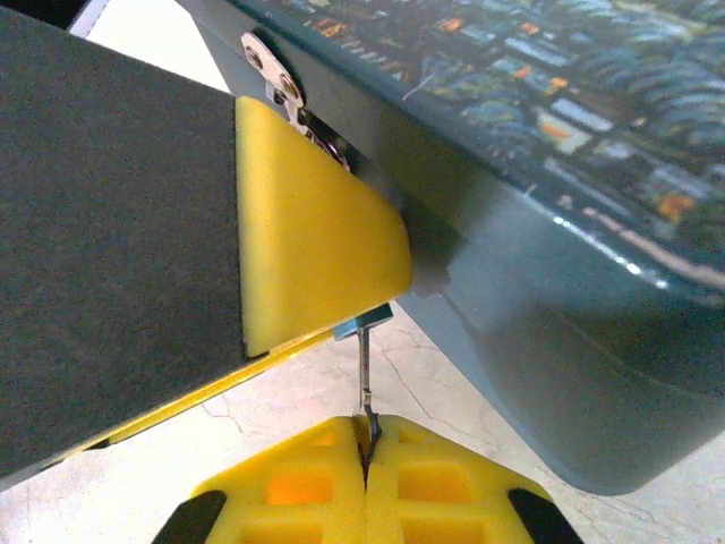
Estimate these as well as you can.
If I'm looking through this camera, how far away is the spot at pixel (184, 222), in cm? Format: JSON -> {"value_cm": 4.8}
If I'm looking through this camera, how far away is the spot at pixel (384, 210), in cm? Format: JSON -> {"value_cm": 7.5}
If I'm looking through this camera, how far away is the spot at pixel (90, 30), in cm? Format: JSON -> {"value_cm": 49.2}
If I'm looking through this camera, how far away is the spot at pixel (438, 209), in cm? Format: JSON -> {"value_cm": 7.2}
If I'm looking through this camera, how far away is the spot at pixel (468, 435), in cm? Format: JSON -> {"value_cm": 14.4}
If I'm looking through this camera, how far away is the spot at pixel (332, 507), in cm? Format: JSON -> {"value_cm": 6.1}
